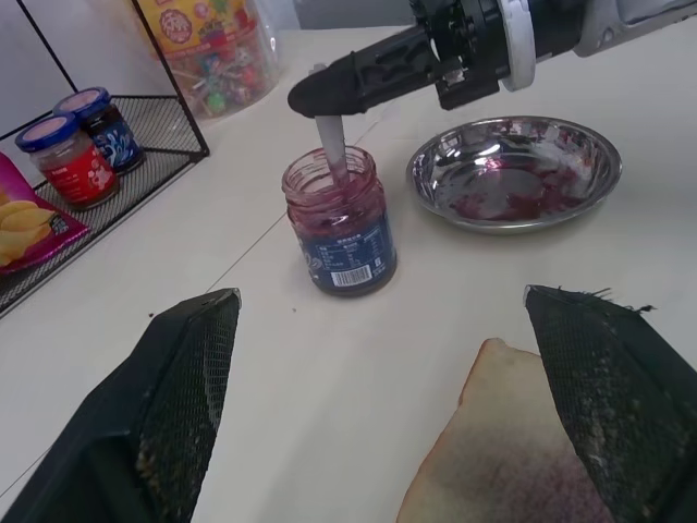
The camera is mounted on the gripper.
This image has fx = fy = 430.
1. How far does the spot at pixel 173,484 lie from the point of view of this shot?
0.065 metres
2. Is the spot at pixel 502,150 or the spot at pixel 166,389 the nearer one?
the spot at pixel 166,389
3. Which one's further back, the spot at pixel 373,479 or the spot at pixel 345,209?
the spot at pixel 345,209
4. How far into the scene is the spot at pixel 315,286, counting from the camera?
0.298 metres
